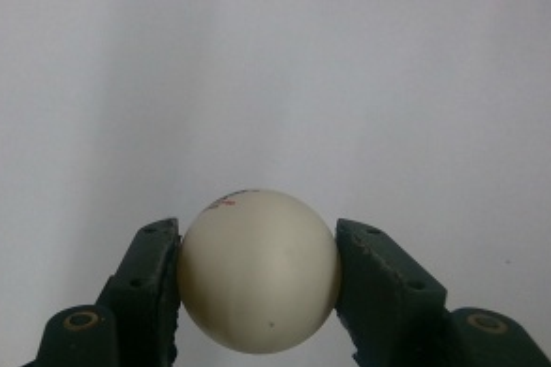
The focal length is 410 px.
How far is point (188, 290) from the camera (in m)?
0.09
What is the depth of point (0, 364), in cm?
26.8
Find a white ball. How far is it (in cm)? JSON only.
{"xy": [258, 270], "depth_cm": 7.9}
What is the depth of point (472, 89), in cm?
21.1
